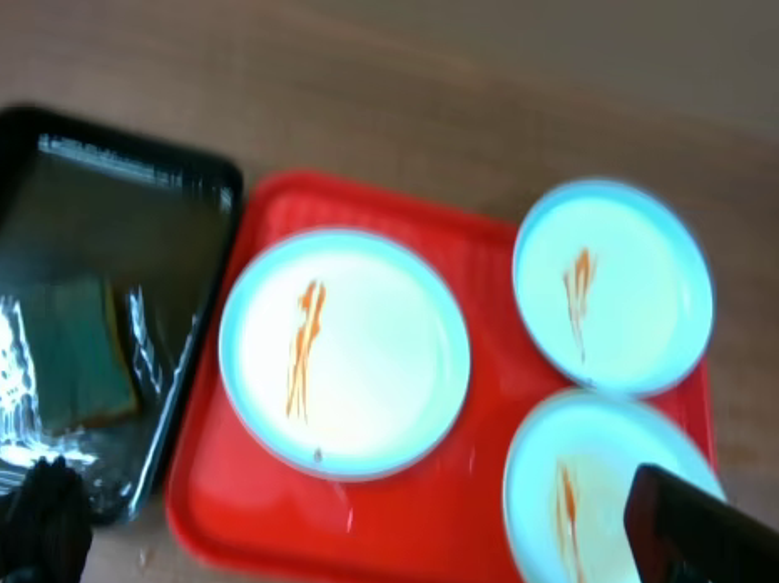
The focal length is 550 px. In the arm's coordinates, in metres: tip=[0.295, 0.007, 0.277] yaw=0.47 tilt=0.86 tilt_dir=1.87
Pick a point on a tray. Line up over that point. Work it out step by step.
Tray: pixel (398, 535)
Spot straight below the gripper: (268, 513)
Error right in the picture ≈ 0.090 m
Error up in the picture ≈ -0.013 m
Picture right, in the arm's axes = (cos(yaw), sin(yaw)) = (cos(0.47), sin(0.47)) = (0.892, 0.453)
Picture up, in the arm's axes = (-sin(yaw), cos(yaw)) = (-0.453, 0.892)
Move = error right × picture right + error up × picture up = 0.090 × (0.892, 0.453) + (-0.013) × (-0.453, 0.892) = (0.086, 0.029) m
Goal = tip + move = (0.295, 0.007) + (0.086, 0.029) = (0.381, 0.036) m
Length of the move = √(0.086² + 0.029²) = 0.091 m
Lined up already (within 0.02 m)? 0.091 ≥ 0.02, so no
